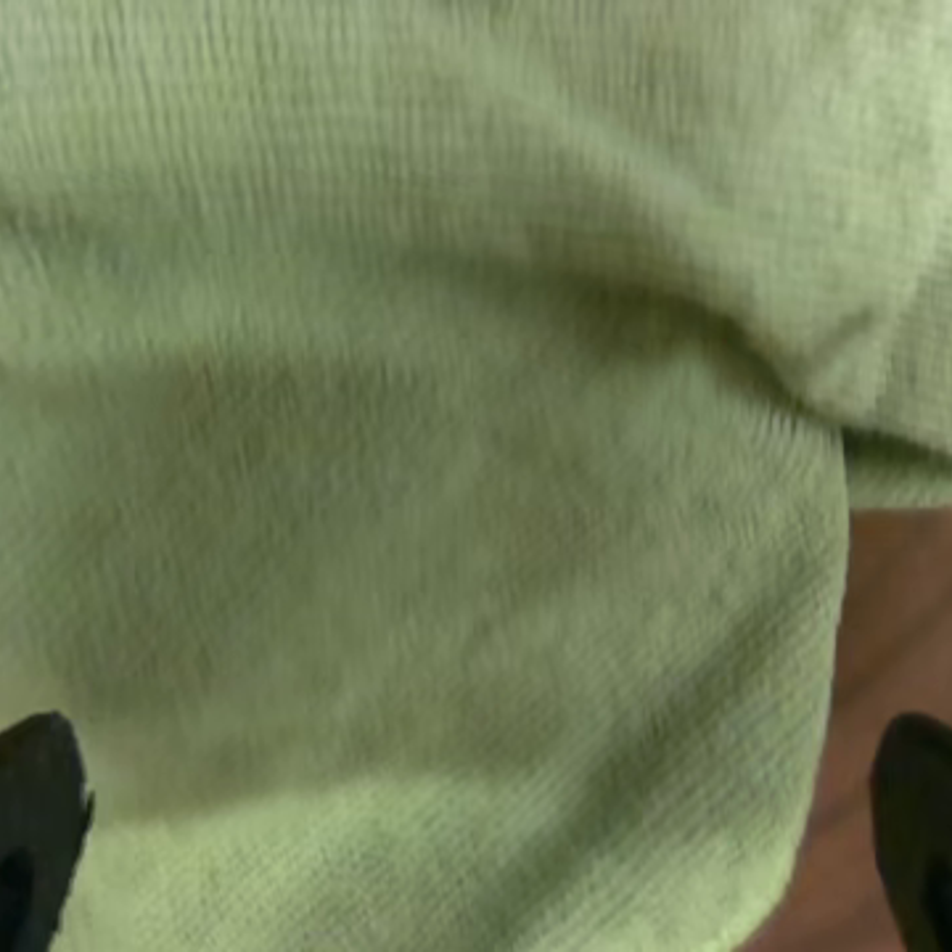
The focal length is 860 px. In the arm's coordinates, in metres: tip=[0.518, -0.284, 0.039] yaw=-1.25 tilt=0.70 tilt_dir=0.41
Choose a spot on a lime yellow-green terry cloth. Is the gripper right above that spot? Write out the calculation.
Lime yellow-green terry cloth: pixel (371, 342)
Where the gripper would land: (477, 772)
Gap right in the image ≈ -0.010 m
Gap up in the image ≈ 0.049 m
Image right, in the arm's axes = (cos(yaw), sin(yaw)) = (cos(-1.25), sin(-1.25)) = (0.315, -0.949)
Image up, in the arm's axes = (-sin(yaw), cos(yaw)) = (0.949, 0.315)
Move = gap right × image right + gap up × image up = -0.010 × (0.315, -0.949) + 0.049 × (0.949, 0.315) = (0.043, 0.025) m
Goal = tip + move = (0.518, -0.284) + (0.043, 0.025) = (0.561, -0.259) m
Length of the move = √(0.043² + 0.025²) = 0.050 m
Lined up (within 0.02 m)? 0.050 ≥ 0.02, so no
